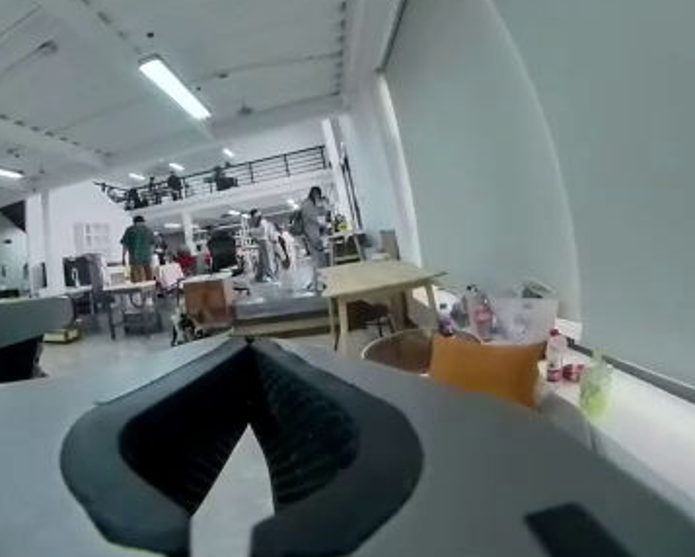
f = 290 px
When you look at this picture and think about how far things are from the camera, which would you say is nearer, point [14, 0] or point [18, 147]?

Point [14, 0]

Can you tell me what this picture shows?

A black gripper is in front of a grey surface in a bright, open workspace with wooden tables, people standing in the background, and a railed upper level.

At what distance from the camera does point [275, 71] appear? Roughly is fine. Write numbers in words.

Two hundred fifty centimetres

closer to camera: point [59, 28] or point [246, 49]?

Point [59, 28]

Measure how far point [14, 0] and the orange cushion at [489, 369] are from each other. Roughly is fine. Write numbers in words.

Three hundred seven centimetres

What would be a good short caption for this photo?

Gripper's view of a busy open workspace

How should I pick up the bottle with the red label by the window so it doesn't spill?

Make sure its cap is tight, then grip it gently around the middle and keep it upright.

